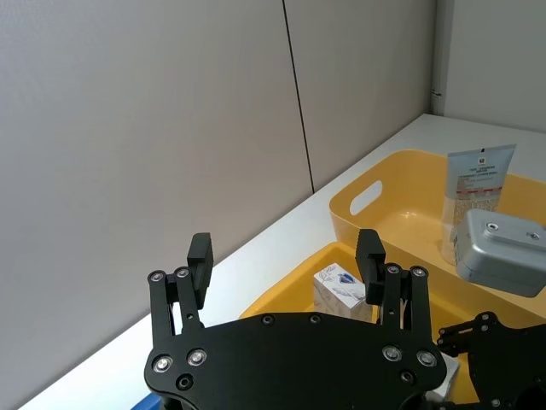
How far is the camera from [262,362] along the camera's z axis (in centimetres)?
10.3

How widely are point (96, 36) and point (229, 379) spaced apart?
1.182 ft

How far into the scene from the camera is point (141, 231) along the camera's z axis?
0.451 metres

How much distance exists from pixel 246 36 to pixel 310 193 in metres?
0.325

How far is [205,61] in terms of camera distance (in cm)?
42.0

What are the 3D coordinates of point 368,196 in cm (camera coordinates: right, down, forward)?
(18.0, -1.6, 63.2)

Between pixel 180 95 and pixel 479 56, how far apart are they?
66.4cm

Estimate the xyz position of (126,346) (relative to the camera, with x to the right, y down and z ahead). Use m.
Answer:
(-0.203, 0.196, 0.465)

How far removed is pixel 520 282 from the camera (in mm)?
177

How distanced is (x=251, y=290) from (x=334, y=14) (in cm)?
45.7

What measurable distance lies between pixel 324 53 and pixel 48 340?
1.899 feet

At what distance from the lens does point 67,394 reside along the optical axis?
41.7cm

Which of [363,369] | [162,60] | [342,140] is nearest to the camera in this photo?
[363,369]

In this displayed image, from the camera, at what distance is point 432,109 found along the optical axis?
0.877 metres

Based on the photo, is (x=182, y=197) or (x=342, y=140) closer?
(x=182, y=197)

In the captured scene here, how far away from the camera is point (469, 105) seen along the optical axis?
79.6 cm

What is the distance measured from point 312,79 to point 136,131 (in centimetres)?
30.8

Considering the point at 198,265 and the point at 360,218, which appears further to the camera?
the point at 360,218

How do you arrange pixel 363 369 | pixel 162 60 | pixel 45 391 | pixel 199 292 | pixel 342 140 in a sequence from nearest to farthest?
1. pixel 363 369
2. pixel 199 292
3. pixel 162 60
4. pixel 45 391
5. pixel 342 140

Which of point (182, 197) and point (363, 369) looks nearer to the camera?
point (363, 369)

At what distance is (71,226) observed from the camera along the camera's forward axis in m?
0.386

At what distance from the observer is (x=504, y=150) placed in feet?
1.220

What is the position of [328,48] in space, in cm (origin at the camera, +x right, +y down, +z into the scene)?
(9.3, -26.2, 55.8)
